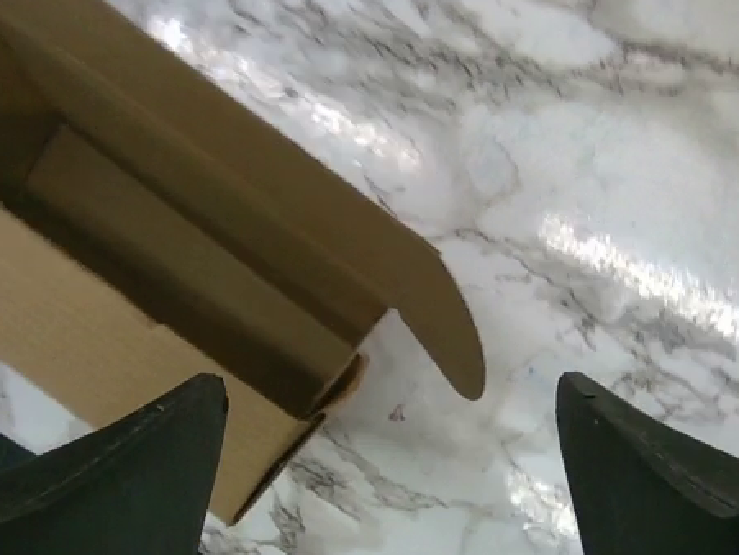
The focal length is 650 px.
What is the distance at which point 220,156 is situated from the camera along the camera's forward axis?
0.204 meters

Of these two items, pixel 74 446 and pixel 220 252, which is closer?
pixel 74 446

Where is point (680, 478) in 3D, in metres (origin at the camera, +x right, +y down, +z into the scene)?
(0.041, 0.027, 0.081)

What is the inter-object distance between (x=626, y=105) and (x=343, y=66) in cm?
12.8

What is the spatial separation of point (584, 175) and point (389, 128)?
0.090 metres

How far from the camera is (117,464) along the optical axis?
97mm

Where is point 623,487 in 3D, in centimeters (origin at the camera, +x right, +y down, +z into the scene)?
(4.0, 3.3, 9.7)

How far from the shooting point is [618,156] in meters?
0.279

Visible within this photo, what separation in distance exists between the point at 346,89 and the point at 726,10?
0.170 m

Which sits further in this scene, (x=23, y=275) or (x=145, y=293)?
(x=145, y=293)

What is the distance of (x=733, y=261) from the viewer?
0.273m

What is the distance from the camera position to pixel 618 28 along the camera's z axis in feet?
0.913

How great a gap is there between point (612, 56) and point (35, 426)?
323 mm

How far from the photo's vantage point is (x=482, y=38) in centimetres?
28.7

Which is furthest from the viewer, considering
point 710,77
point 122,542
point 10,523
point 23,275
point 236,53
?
point 236,53

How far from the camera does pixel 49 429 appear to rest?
12.68 inches

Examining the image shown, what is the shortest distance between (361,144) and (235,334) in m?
0.103

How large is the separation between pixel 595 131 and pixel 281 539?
239 millimetres

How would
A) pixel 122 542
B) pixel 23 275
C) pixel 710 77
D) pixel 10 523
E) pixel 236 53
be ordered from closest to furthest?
pixel 10 523 → pixel 122 542 → pixel 23 275 → pixel 710 77 → pixel 236 53

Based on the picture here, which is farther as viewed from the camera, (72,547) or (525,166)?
(525,166)

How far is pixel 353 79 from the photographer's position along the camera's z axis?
0.972 feet

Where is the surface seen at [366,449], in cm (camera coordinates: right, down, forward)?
(-0.1, 8.0, 29.9)

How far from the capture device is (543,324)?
0.937 feet
